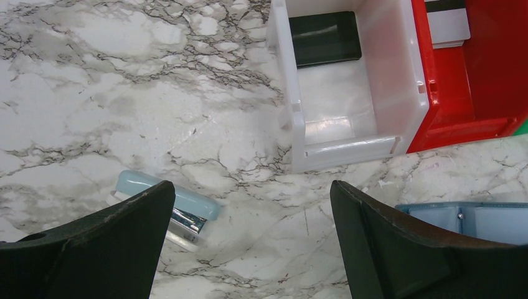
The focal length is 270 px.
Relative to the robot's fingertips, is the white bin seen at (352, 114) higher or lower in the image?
higher
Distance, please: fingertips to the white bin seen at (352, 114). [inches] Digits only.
7.7
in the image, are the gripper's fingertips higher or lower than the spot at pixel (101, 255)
higher
